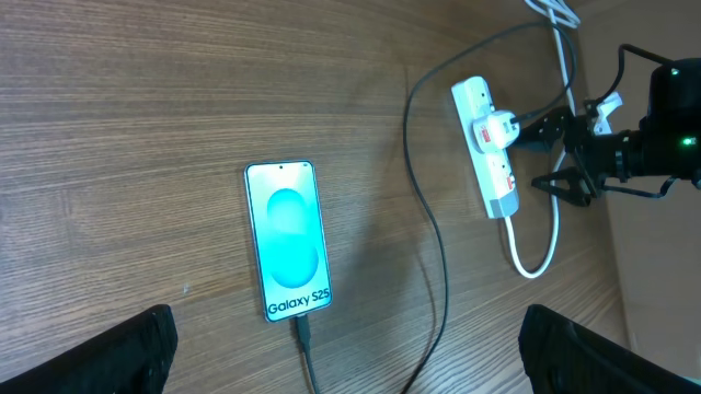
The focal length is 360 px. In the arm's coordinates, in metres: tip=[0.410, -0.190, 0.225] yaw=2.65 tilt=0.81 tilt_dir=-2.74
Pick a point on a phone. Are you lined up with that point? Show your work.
Phone: pixel (280, 182)
Spot straight below the gripper: (190, 272)
Offset right in the picture ~ 0.072 m
Offset up in the picture ~ 0.082 m
Picture right, in the arm's axes = (cos(yaw), sin(yaw)) = (cos(2.65), sin(2.65)) = (-0.882, 0.472)
Picture up, in the arm's axes = (-sin(yaw), cos(yaw)) = (-0.472, -0.882)
Move = offset right * picture right + offset up * picture up = 0.072 * (-0.882, 0.472) + 0.082 * (-0.472, -0.882) = (-0.102, -0.038) m
Target = tip + move = (0.410, -0.190) + (-0.102, -0.038) = (0.308, -0.228) m
Length of the move = sqrt((-0.102)**2 + (-0.038)**2) = 0.109 m
Lined up (within 0.02 m)? 0.109 >= 0.02, so no
